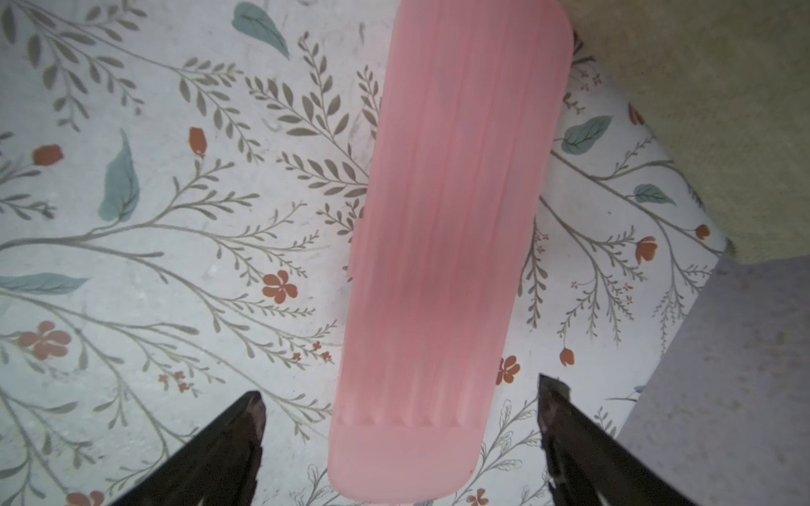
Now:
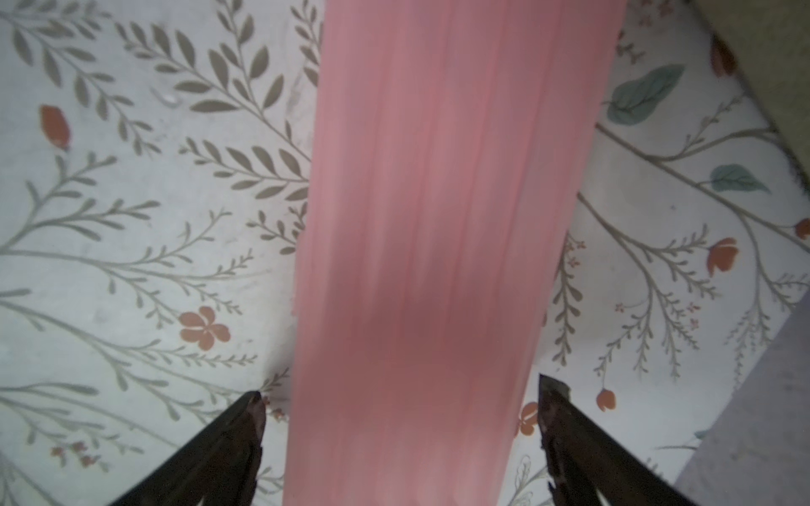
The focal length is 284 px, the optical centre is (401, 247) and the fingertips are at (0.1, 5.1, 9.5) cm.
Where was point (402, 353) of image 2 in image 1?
[419, 311]
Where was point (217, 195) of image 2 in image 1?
[298, 191]
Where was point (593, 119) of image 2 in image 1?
[549, 148]
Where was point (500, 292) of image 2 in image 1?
[488, 268]
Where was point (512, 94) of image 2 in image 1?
[498, 131]
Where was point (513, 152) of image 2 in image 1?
[498, 170]
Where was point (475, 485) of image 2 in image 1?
[470, 410]
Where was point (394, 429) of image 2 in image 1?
[411, 371]
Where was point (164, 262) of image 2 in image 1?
[257, 236]
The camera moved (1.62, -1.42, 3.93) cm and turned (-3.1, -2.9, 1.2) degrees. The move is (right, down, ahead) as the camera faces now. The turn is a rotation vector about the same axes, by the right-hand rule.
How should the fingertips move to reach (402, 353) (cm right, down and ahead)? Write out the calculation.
Same point in image 1: (419, 311)
Lens distortion: small
With the camera's turn undone = (419, 311) rotated by (3.1, 2.9, -1.2) degrees = (434, 295)
Parallax in y = 295 - 353 = -58 px
Pixels from centre = 295 - 247 = 48 px
Depth = (focal length * move down - pixels from centre * move ahead) / parallax = (284 * (-1.42) - 48 * 3.93) / (-58) = (-403.28 - 188.64) / (-58) = -591.92 / (-58) = 10.2 cm
Right of the camera: about 0.0 cm
Down from the camera: about 3.5 cm
Offset = (right, down, depth) - fingertips = (0.0, 3.5, 10.2) - (0.1, 5.1, 9.5) = (-0.1, -1.6, 0.7) cm
If I closed now, would that point be between the fingertips? maybe
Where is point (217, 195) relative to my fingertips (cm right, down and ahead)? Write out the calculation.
Same point in image 1: (298, 191)
Lens distortion: small
With the camera's turn undone = (298, 191) rotated by (3.1, 2.9, -1.2) degrees = (312, 178)
Parallax in x = 312 - 217 = 95 px
Pixels from centre = 312 - 401 = -89 px
Depth = (focal length * move right - pixels from centre * move ahead) / parallax = (284 * 1.62 - (-89) * 3.93) / 95 = (460.08 - (-349.77)) / 95 = 809.85 / 95 = 8.5 cm
Right of the camera = (x - centre x) * depth / focal length = (217 - 401) * 8.5 / 284 = -5.5 cm
Down from the camera = (y - centre y) * depth / focal length = (195 - 247) * 8.5 / 284 = -1.6 cm
Offset = (right, down, depth) - fingertips = (-5.5, -1.6, 8.5) - (0.1, 5.1, 9.5) = (-5.6, -6.7, -1.0) cm
If I closed now, would that point be between the fingertips? no
